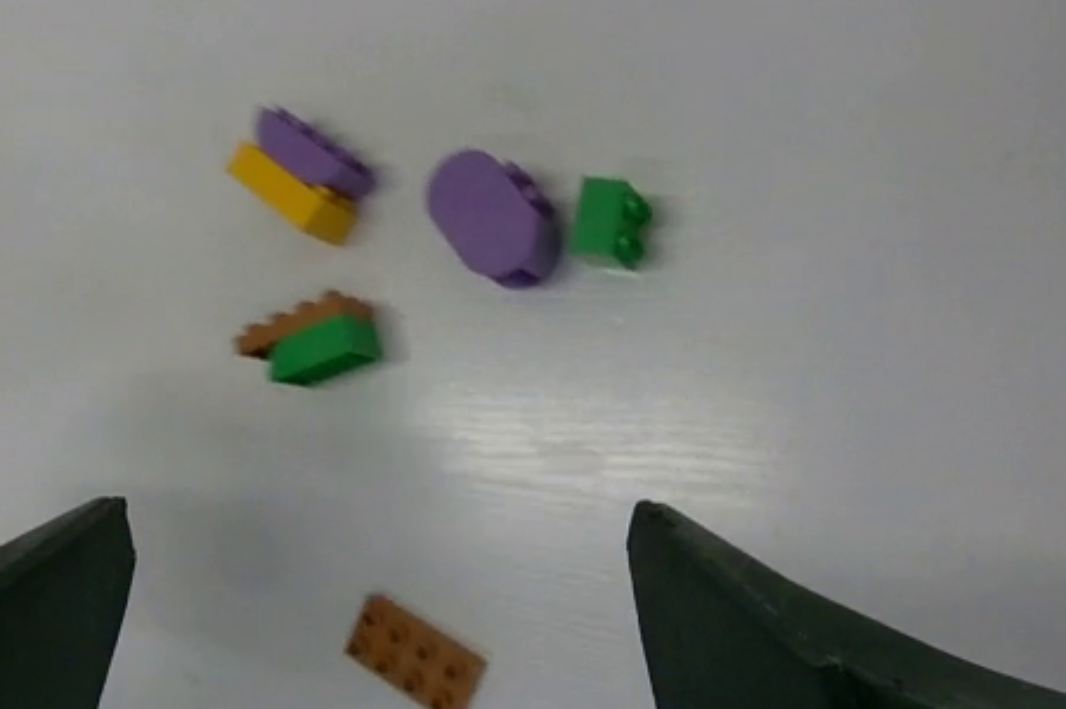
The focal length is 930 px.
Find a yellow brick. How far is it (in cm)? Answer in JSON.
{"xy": [322, 211], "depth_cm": 45.1}
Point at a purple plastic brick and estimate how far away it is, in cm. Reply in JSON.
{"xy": [490, 209], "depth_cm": 40.2}
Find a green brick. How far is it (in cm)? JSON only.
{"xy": [336, 346], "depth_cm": 43.3}
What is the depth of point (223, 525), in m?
0.49
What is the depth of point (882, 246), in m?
0.36
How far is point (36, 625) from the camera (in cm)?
11.4
